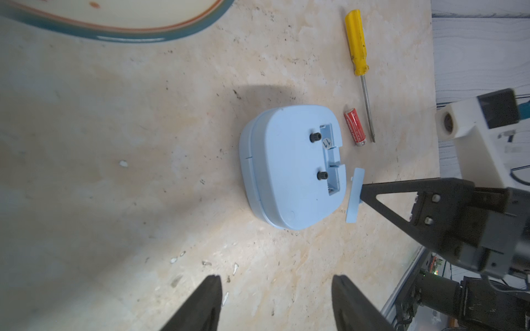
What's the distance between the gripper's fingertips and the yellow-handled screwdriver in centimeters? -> 27.7 centimetres
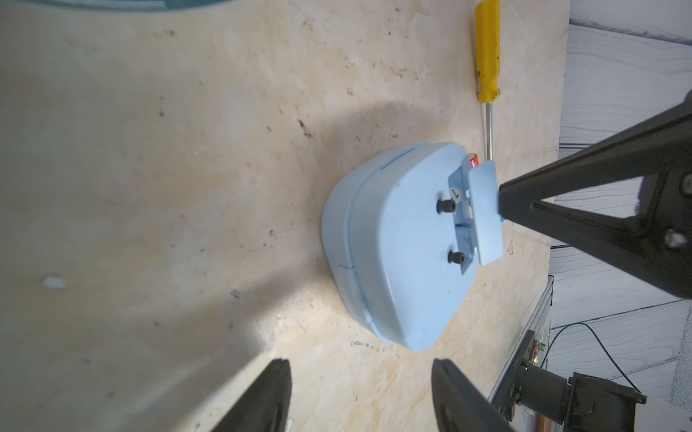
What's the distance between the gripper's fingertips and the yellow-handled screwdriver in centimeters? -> 23.2 centimetres
